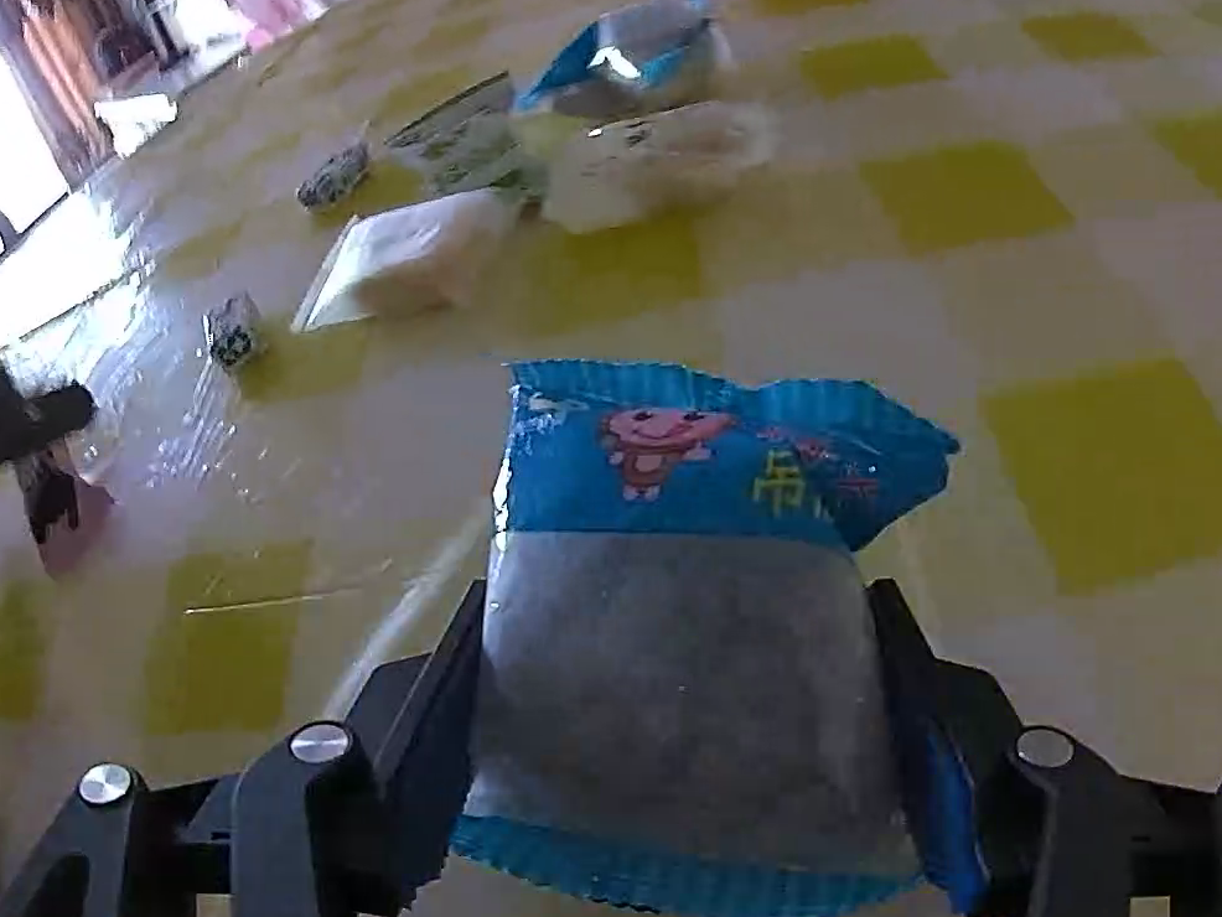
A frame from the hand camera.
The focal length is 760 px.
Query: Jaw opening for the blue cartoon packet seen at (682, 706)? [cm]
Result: I'd say 5.2 centimetres.
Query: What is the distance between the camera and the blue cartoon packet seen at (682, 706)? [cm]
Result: Roughly 8.7 centimetres.
